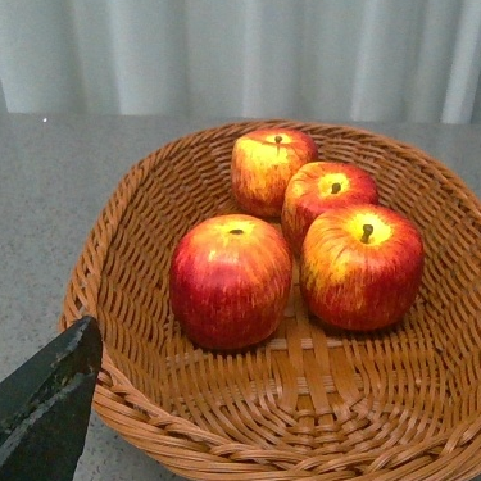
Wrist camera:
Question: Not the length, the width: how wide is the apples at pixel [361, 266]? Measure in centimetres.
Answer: 6.7 cm.

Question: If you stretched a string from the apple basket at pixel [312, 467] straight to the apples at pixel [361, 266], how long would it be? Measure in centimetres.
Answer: 12.2 cm.

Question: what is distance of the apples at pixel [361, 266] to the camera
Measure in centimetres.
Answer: 26.7 cm.

